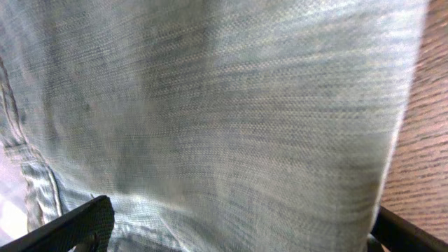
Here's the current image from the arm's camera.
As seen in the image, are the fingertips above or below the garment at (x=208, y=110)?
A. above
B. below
B
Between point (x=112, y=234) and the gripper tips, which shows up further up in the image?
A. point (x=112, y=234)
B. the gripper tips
B
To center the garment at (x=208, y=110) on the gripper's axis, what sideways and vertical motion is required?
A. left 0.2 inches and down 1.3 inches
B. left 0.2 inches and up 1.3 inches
B
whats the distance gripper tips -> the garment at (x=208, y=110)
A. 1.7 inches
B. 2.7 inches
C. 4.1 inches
A
